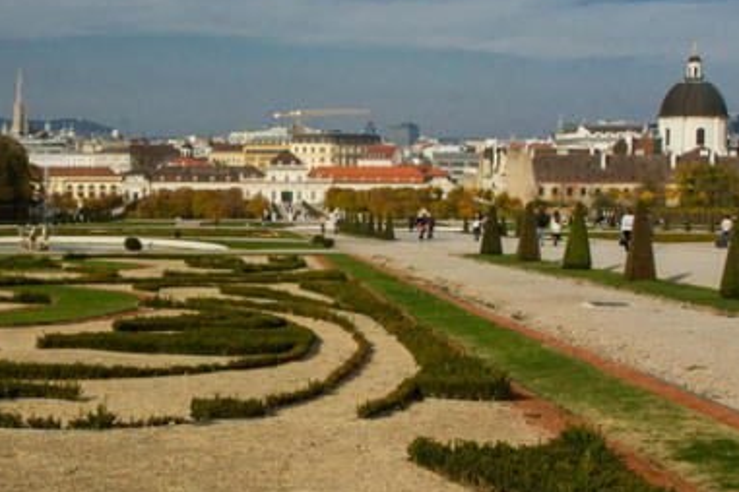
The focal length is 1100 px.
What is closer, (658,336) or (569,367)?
(569,367)

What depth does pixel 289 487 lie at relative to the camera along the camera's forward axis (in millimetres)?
7115

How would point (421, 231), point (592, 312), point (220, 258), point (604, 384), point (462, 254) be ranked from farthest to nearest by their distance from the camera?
point (421, 231) > point (462, 254) > point (220, 258) > point (592, 312) > point (604, 384)

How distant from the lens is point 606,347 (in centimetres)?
1434

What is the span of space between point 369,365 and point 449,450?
15.2ft

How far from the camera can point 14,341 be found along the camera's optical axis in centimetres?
1281

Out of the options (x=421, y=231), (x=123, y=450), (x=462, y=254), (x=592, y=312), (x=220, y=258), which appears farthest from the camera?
(x=421, y=231)

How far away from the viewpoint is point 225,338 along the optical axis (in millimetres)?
12796

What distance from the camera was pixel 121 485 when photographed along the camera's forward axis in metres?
6.89

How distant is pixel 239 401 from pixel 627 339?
711 cm

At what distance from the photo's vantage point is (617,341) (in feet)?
48.3

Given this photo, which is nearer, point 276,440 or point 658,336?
point 276,440

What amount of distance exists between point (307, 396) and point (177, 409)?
1.36 m

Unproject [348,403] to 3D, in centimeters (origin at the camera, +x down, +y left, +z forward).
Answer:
(145, 21, 1007)

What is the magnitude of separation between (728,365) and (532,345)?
8.00 feet

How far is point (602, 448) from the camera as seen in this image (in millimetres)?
8101

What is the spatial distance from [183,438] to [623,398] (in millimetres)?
4608

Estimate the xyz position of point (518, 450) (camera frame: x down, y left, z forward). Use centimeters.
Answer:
(145, -103, 795)

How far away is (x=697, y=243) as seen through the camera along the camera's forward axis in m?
53.3

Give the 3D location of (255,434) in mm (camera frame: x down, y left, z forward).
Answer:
(1490, 902, 8557)

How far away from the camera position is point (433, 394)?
421 inches

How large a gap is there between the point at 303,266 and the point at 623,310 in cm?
986

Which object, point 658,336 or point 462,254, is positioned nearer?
point 658,336
